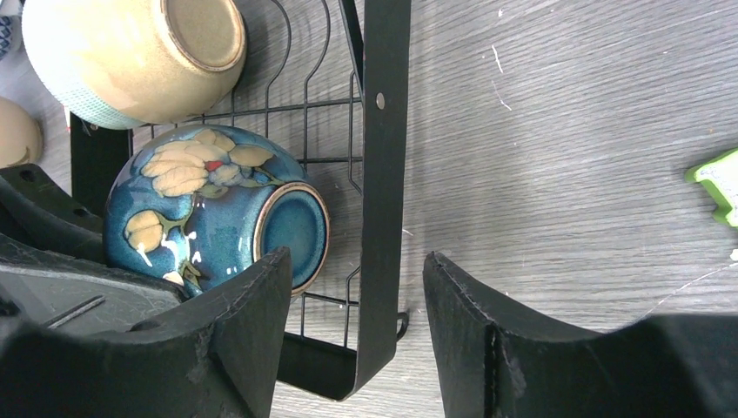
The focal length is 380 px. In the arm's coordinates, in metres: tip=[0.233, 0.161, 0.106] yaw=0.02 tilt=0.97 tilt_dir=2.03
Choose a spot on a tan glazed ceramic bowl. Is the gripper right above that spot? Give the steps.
Tan glazed ceramic bowl: at (139, 64)
Where the gripper would land: (441, 238)
Offset right in the image ~ -0.145 m
Offset up in the image ~ 0.102 m
Image right, in the arm's axes = (cos(yaw), sin(yaw)) = (cos(0.02), sin(0.02)) = (1.000, 0.020)
Image up, in the arm's axes = (-sin(yaw), cos(yaw)) = (-0.020, 1.000)
Move = offset right * image right + offset up * image up = -0.145 * (1.000, 0.020) + 0.102 * (-0.020, 1.000) = (-0.147, 0.099) m
New position = tip + move = (0.233, 0.161) + (-0.147, 0.099) = (0.086, 0.260) m
Distance to move = sqrt((-0.147)**2 + 0.099**2) = 0.177 m
Lined up (within 0.02 m)? 0.177 >= 0.02, so no
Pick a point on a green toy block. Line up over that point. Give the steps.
Green toy block: at (715, 174)
Where the gripper would land: (441, 238)
Offset right in the image ~ 0.123 m
Offset up in the image ~ 0.034 m
Image right, in the arm's axes = (cos(yaw), sin(yaw)) = (cos(0.02), sin(0.02)) = (1.000, 0.020)
Image up, in the arm's axes = (-sin(yaw), cos(yaw)) = (-0.020, 1.000)
Move = offset right * image right + offset up * image up = 0.123 * (1.000, 0.020) + 0.034 * (-0.020, 1.000) = (0.122, 0.036) m
New position = tip + move = (0.233, 0.161) + (0.122, 0.036) = (0.355, 0.197) m
Distance to move = sqrt(0.122**2 + 0.036**2) = 0.127 m
Lined up before moving (within 0.02 m)? 0.127 >= 0.02, so no
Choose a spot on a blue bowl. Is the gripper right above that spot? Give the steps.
Blue bowl: at (213, 199)
Where the gripper would land: (441, 238)
Offset right in the image ~ -0.067 m
Offset up in the image ~ 0.023 m
Image right, in the arm's axes = (cos(yaw), sin(yaw)) = (cos(0.02), sin(0.02)) = (1.000, 0.020)
Image up, in the arm's axes = (-sin(yaw), cos(yaw)) = (-0.020, 1.000)
Move = offset right * image right + offset up * image up = -0.067 * (1.000, 0.020) + 0.023 * (-0.020, 1.000) = (-0.067, 0.022) m
New position = tip + move = (0.233, 0.161) + (-0.067, 0.022) = (0.166, 0.183) m
Distance to move = sqrt((-0.067)**2 + 0.022**2) = 0.071 m
Lined up (within 0.02 m)? 0.071 >= 0.02, so no
